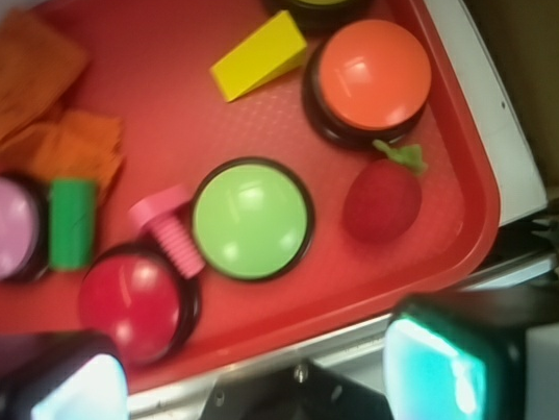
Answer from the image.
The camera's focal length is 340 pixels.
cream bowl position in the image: can't see any cream bowl
lens-to-pixel [512, 11] distance (m): 0.230
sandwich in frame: NO
